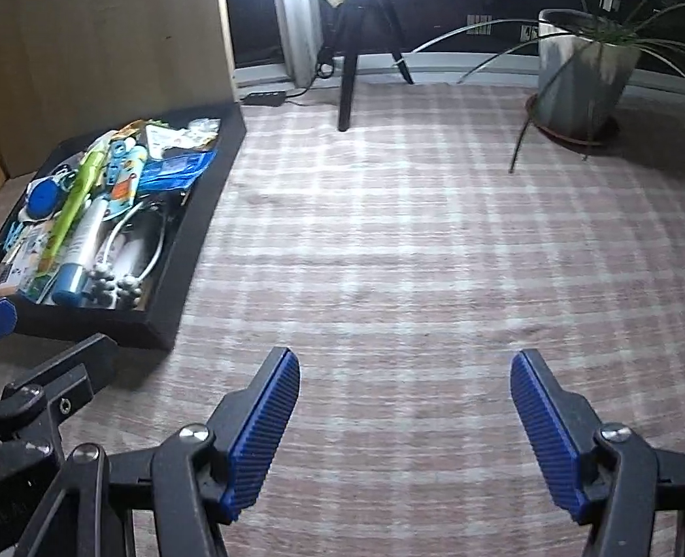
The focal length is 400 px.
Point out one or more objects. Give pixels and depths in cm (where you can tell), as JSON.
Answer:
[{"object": "potted plant", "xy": [586, 75], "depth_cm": 38.4}, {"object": "yellow-green bottle", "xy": [76, 193], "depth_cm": 38.2}, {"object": "black tray", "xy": [178, 297], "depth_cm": 35.6}, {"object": "tripod", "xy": [351, 75]}, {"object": "blue cap", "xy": [69, 286], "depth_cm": 32.0}]

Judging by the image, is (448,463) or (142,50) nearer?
(448,463)

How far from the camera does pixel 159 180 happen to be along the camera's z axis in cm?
39.0

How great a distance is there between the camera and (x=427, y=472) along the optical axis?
25.8 centimetres

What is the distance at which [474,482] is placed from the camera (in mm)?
249

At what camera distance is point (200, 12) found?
1.370 feet

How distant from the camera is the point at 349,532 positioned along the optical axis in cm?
24.2

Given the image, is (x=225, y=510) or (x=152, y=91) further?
(x=152, y=91)

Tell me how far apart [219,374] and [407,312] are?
165 millimetres

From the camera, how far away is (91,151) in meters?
0.42

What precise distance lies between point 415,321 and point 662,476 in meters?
0.27

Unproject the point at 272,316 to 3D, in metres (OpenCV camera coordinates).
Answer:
(-0.061, 0.033, 0.346)

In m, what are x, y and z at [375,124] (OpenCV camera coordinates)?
(0.039, -0.198, 0.495)

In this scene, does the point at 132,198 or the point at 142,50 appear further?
the point at 142,50

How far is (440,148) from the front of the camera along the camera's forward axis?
452 mm

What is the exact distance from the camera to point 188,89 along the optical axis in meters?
0.49

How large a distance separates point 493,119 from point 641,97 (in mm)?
333

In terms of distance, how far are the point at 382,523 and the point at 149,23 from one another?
611 millimetres
